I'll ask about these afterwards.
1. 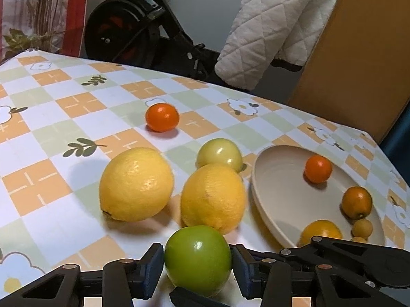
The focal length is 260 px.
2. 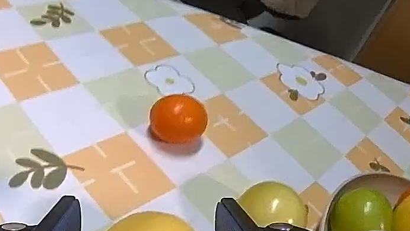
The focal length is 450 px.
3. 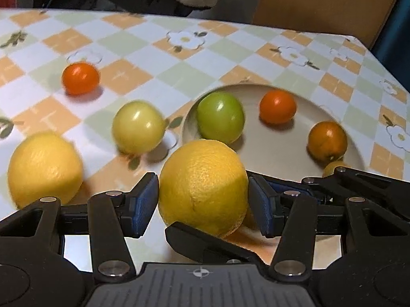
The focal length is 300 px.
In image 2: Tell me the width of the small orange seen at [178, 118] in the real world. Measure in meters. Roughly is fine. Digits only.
0.04
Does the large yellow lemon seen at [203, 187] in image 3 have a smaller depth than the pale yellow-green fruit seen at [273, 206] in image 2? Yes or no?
yes
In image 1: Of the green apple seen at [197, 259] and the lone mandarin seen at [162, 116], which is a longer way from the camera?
lone mandarin
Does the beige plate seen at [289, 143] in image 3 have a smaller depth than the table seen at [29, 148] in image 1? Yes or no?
no
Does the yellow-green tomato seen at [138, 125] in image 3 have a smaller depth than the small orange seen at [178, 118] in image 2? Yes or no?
yes
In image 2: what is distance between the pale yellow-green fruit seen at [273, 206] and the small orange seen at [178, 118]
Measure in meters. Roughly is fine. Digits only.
0.09
